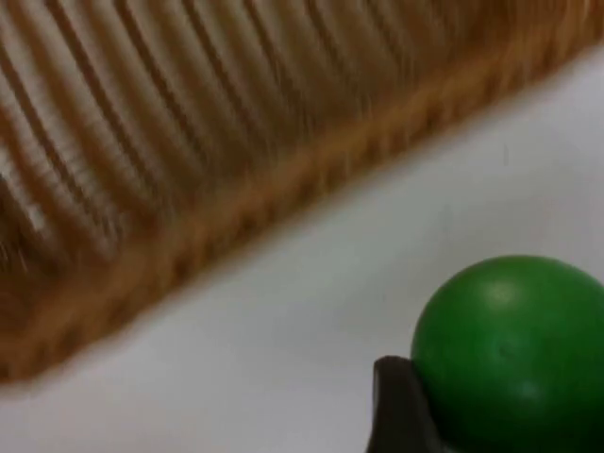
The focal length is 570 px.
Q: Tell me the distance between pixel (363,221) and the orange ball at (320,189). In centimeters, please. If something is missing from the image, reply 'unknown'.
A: unknown
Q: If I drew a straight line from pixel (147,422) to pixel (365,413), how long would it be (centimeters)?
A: 13 cm.
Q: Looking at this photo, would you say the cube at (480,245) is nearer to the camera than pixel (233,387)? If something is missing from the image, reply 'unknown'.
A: unknown
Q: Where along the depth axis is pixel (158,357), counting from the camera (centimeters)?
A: 36 cm.
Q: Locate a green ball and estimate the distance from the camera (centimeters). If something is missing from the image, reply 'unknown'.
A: (514,350), 10 cm
